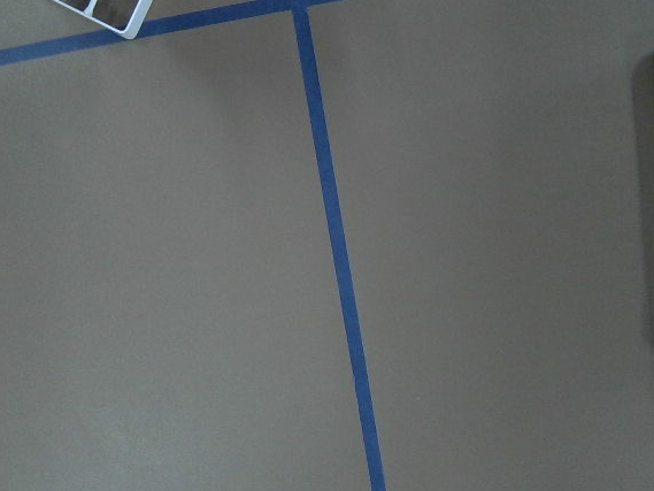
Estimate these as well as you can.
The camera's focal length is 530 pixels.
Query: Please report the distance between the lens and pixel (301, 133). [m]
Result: 0.351
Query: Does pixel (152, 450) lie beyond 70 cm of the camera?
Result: No
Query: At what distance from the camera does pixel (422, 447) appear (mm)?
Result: 370
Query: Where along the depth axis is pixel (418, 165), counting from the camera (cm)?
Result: 35.1
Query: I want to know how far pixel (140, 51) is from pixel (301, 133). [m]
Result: 0.117
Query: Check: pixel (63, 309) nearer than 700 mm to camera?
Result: Yes
